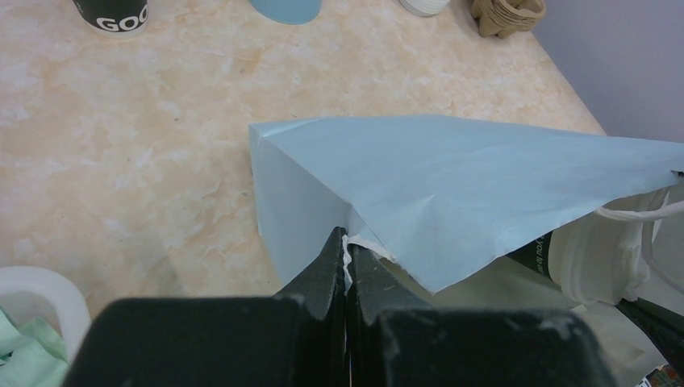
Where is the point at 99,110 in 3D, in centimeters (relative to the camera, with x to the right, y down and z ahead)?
(-25.0, -8.3, 34.7)

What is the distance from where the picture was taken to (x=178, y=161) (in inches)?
13.98

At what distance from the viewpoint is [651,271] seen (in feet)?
0.56

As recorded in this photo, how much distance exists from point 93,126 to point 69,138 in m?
0.02

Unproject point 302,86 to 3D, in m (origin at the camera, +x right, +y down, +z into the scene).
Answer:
(-0.057, -0.135, 0.440)

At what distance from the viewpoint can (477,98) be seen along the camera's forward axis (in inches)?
21.26

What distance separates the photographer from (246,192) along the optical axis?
367mm

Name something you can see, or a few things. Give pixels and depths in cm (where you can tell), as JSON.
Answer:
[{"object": "worktop", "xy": [122, 145], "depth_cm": 34.2}, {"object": "blue bag", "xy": [452, 177]}]

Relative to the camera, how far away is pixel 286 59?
17.61 inches

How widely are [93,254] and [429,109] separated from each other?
429mm

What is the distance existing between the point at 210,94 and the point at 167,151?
3.30 inches

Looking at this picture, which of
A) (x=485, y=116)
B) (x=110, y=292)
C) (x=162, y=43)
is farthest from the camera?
(x=485, y=116)

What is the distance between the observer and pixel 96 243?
306mm

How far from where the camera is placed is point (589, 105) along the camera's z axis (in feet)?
2.13

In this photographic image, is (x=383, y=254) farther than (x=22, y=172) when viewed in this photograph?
No

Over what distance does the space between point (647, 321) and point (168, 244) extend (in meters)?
0.35

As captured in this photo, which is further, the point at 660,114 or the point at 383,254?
the point at 660,114

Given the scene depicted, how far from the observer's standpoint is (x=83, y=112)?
1.121 feet
